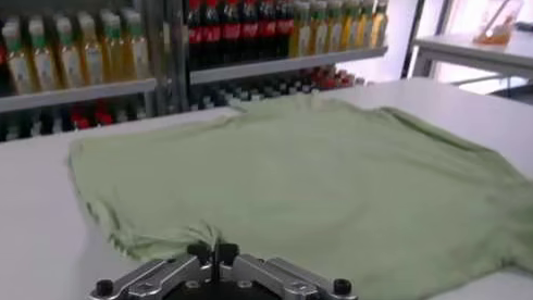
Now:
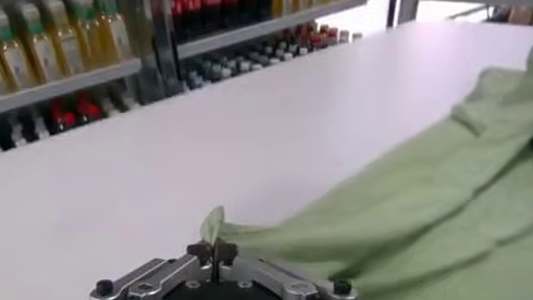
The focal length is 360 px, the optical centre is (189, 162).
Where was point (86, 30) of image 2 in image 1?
[110, 47]
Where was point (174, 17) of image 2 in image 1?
[191, 46]
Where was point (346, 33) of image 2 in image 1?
[361, 80]
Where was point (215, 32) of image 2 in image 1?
[231, 63]
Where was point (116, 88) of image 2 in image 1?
[134, 102]
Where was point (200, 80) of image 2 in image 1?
[212, 105]
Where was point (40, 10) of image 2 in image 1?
[73, 24]
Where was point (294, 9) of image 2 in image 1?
[309, 52]
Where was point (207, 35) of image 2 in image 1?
[222, 65]
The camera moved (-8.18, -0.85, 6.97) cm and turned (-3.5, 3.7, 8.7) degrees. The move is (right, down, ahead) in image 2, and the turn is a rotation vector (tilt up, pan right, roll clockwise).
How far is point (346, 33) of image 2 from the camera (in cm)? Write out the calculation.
Same point in image 1: (361, 80)
Lens distortion: small
With the camera's turn undone = (361, 80) rotated by (3.5, -3.7, -8.7) degrees = (320, 36)
Shift in x = 320 - 346 = -26 px
Pixels from centre = 320 - 189 = 131 px
Depth = (focal length · move right - pixels from centre · move ahead) / shift = (360 · (-8.18) - 131 · 6.97) / (-26) = (-2944.8 - 913.07) / (-26) = -3857.87 / (-26) = 148.4 cm
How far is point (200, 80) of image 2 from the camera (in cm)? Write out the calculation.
Same point in image 1: (212, 105)
Lens distortion: small
With the camera's turn undone = (212, 105) rotated by (3.5, -3.7, -8.7) degrees = (178, 81)
Shift in x = 178 - 200 = -22 px
Pixels from centre = 178 - 189 = -11 px
Depth = (focal length · move right - pixels from centre · move ahead) / shift = (360 · (-8.18) - (-11) · 6.97) / (-22) = (-2944.8 - (-76.67)) / (-22) = -2868.13 / (-22) = 130.4 cm
